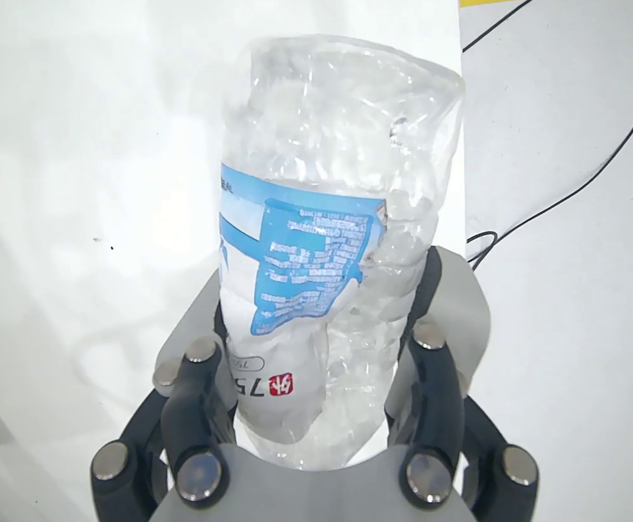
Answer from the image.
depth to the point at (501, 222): 725 mm
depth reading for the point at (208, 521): 57 mm
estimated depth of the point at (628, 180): 698 mm
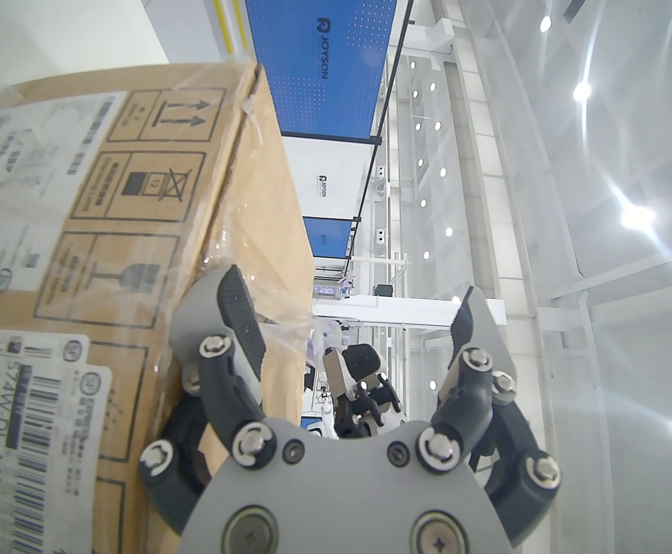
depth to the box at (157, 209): 83 mm
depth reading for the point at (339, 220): 3698 mm
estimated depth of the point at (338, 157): 2576 mm
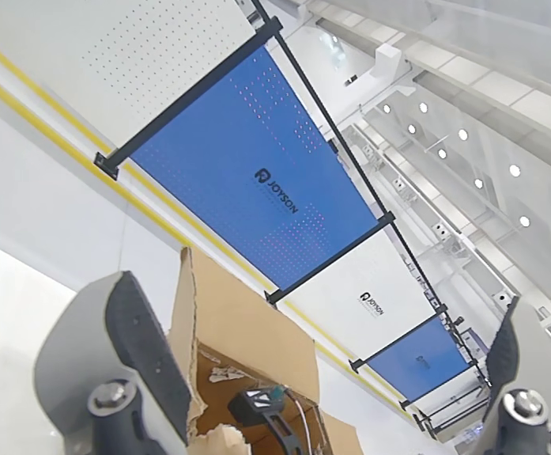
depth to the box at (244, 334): 515 mm
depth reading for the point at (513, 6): 8131 mm
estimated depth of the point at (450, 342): 3849 mm
